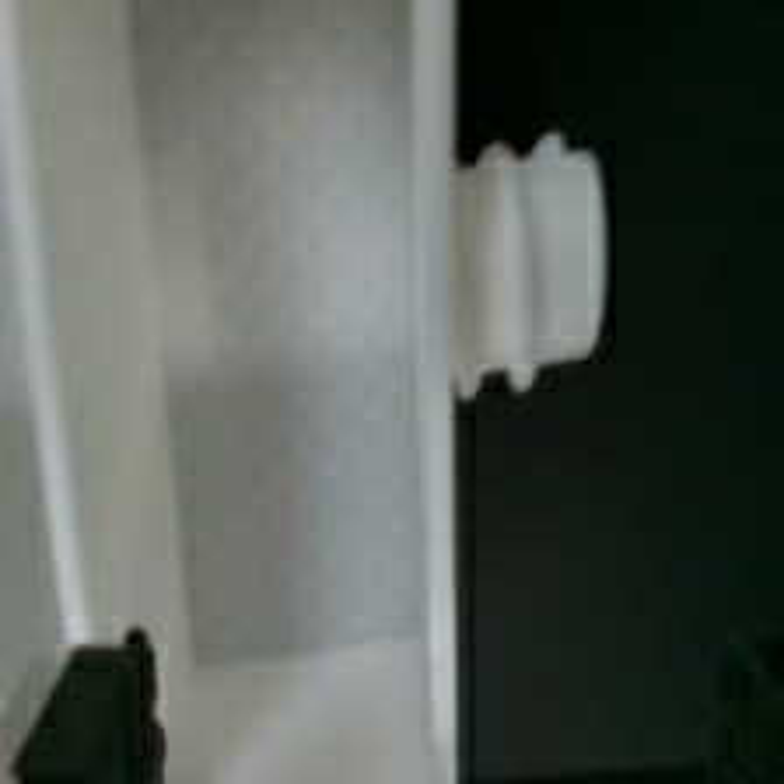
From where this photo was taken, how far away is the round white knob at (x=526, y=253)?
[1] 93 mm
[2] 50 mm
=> 1
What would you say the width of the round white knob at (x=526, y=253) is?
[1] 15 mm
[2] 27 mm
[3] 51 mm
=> 2
